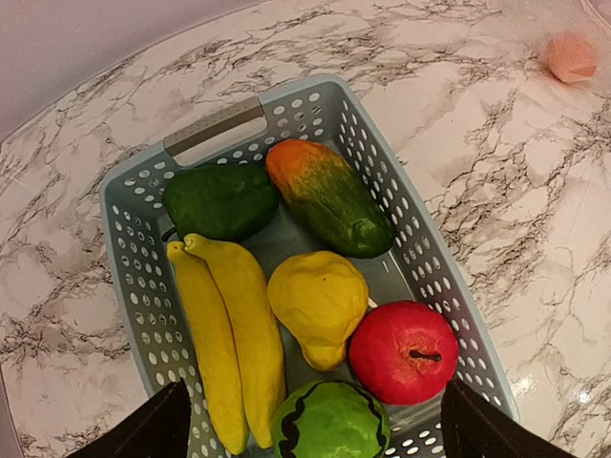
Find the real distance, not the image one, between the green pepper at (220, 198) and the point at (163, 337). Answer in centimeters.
Estimated: 11.3 centimeters.

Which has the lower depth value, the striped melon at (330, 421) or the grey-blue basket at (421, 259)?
I'd say the striped melon.

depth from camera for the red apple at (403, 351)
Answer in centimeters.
19.0 centimeters from the camera.

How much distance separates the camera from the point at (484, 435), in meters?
Depth: 0.062 meters.

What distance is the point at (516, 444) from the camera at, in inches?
2.0 inches.

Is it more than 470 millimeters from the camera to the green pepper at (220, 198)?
no

